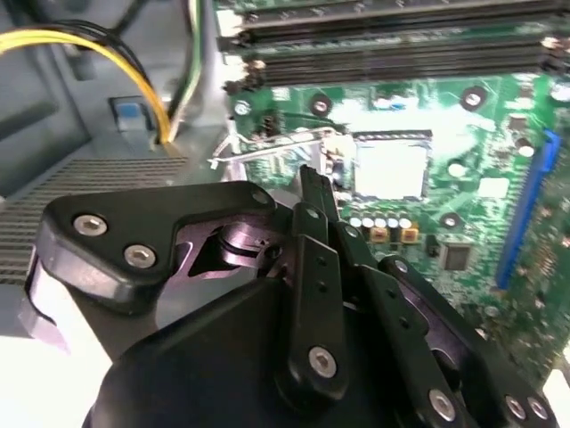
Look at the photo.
Q1. Figure out whether point (x=46, y=266) or the pale square near (x=389, y=168) is nearer the camera.
A1. Point (x=46, y=266) is nearer the lens.

Q2. Can you measure the pale square near (x=389, y=168) to point (x=224, y=217)?
A2. Roughly 0.124 meters.

Q3. If I drew a straight line from point (x=362, y=70) to point (x=181, y=111), how long would it be?
A3. approx 0.098 meters

Q4. Which one is more distant from the lens: point (x=362, y=70) or point (x=224, y=217)?
A4. Point (x=362, y=70) sits farther back.

